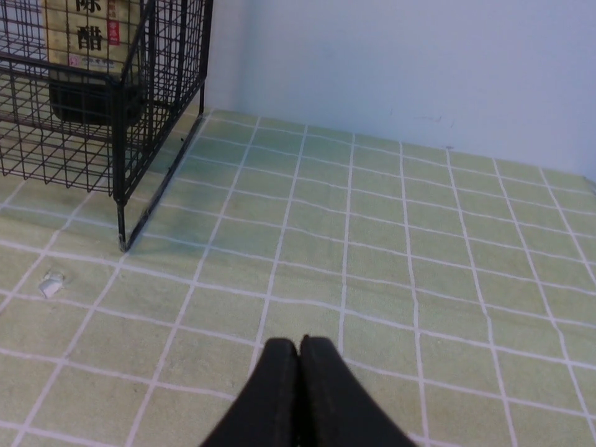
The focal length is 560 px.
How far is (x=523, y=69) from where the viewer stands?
54.8 cm

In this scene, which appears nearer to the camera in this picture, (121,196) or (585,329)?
(121,196)

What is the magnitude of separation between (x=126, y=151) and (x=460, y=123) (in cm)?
35.2

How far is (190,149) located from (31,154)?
0.435 ft

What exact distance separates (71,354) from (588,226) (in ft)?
1.48

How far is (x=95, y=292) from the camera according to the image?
34.5 cm

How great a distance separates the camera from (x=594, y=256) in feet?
1.59

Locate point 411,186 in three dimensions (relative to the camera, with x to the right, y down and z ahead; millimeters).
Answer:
(105, -34, 528)

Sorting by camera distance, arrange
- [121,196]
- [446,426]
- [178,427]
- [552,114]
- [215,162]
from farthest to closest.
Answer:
[552,114]
[215,162]
[121,196]
[446,426]
[178,427]

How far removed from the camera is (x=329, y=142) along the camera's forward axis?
571 mm

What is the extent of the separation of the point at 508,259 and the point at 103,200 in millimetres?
321

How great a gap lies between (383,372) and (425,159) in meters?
0.30

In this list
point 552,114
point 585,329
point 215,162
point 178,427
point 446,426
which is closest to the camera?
point 178,427

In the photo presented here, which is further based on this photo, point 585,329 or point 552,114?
point 552,114

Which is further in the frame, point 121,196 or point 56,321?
point 121,196

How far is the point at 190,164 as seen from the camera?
1.606 ft

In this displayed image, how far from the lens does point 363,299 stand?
1.261 feet

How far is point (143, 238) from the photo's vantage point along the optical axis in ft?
1.30

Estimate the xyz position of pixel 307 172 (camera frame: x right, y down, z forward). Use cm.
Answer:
(0.9, -4.7, 51.6)

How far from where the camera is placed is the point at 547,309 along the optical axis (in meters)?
0.41

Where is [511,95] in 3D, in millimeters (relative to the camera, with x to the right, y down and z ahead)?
(210, -125, 565)

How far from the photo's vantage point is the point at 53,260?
1.185 ft

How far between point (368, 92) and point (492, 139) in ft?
0.46
